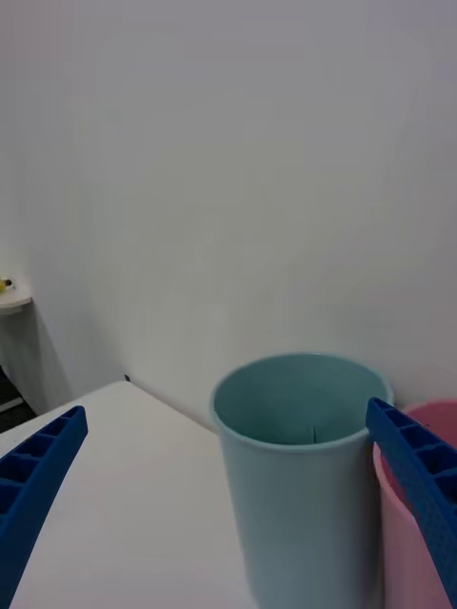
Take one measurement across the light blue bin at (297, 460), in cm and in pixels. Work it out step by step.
Physical size ≈ 12.6 cm
Edge pixels: (228, 481), (372, 481)
Apparent size = 372 − 228 = 144 px
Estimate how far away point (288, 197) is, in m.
0.41
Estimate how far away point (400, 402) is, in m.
0.38
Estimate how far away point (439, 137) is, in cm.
28.6
